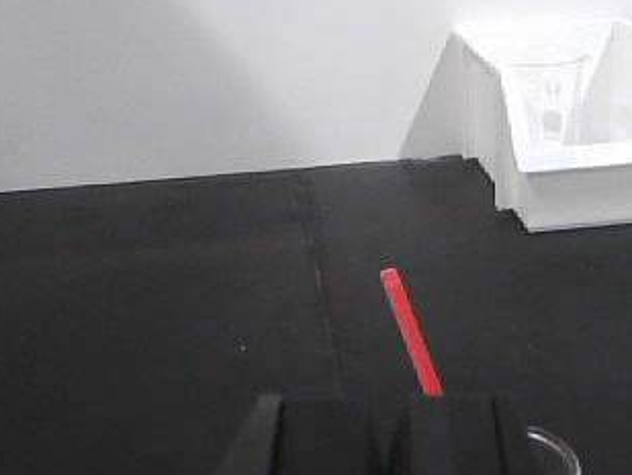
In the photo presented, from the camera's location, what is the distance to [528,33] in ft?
2.819

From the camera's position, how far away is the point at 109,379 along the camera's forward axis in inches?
21.89

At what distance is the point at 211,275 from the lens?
67.9cm

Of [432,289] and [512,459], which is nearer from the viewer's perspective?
[512,459]

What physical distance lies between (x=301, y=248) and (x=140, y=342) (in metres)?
0.160

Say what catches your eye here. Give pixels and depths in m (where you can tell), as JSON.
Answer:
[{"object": "red spoon", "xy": [412, 326], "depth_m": 0.504}, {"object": "small glass beaker", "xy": [561, 463]}]

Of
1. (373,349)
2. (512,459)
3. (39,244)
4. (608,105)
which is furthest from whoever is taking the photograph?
(608,105)

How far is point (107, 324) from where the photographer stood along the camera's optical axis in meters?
0.622

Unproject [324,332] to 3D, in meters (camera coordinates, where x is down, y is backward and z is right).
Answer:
(0.055, -0.588, 0.005)

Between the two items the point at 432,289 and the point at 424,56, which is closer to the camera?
the point at 432,289

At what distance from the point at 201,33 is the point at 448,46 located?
21.1 cm

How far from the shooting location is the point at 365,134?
0.891 m

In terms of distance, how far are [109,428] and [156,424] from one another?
2.3cm

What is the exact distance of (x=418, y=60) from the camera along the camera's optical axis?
0.871m

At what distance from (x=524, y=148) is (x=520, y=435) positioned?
0.585 m

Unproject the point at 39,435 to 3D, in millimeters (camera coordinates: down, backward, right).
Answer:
(96, -508, -134)

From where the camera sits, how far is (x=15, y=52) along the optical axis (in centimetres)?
84.6

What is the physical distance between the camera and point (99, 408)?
528 millimetres
